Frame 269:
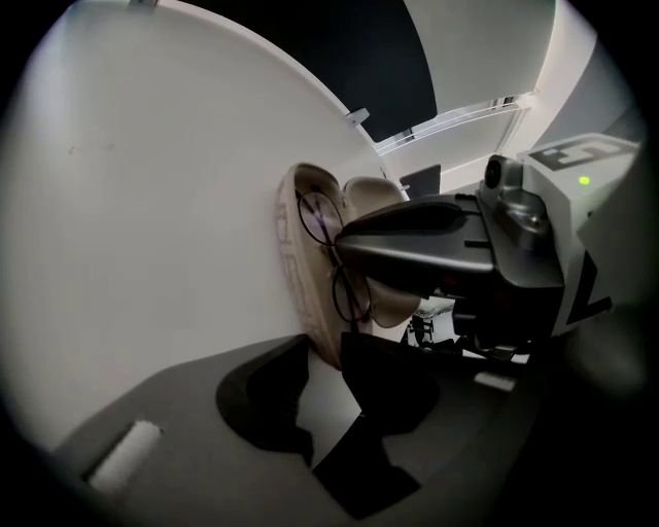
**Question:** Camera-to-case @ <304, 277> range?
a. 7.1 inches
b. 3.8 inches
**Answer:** b.

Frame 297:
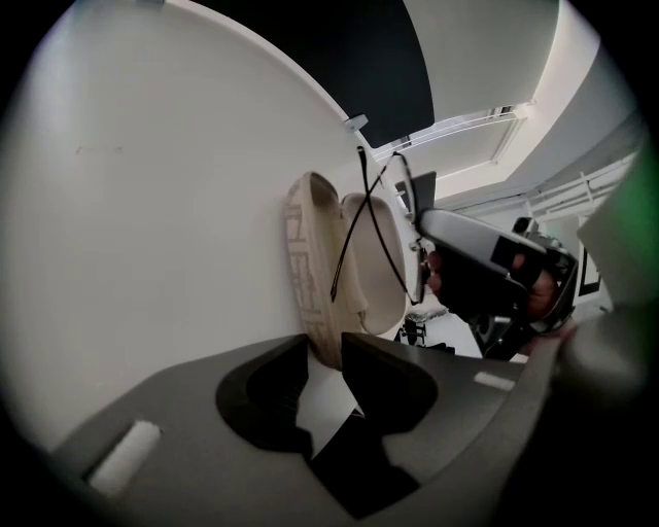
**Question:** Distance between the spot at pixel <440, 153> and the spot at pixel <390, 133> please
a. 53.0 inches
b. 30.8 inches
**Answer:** b.

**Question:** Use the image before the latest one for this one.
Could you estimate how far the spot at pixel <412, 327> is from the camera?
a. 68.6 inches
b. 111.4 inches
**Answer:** b.

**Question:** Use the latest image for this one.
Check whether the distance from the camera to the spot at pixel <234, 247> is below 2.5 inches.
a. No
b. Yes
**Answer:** a.

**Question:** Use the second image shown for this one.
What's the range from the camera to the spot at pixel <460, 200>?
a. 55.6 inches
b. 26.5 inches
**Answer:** a.

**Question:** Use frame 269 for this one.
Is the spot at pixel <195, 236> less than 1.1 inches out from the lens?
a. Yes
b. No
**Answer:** b.

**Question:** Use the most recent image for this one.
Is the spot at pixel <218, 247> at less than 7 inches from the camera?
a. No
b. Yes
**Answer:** b.

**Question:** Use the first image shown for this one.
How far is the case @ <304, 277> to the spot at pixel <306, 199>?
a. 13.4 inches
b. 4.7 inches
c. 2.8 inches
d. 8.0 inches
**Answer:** c.

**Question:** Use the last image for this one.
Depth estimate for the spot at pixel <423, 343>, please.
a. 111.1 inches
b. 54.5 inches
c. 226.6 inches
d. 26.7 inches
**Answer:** a.

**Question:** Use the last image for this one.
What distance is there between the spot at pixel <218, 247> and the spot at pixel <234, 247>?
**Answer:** 0.4 inches

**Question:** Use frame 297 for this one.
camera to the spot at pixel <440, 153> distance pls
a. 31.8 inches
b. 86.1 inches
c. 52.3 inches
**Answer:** a.

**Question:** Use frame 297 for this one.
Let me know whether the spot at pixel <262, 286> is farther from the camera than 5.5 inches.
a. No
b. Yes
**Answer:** a.

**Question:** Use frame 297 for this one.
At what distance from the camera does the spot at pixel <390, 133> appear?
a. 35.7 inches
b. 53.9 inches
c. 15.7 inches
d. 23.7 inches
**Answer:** c.

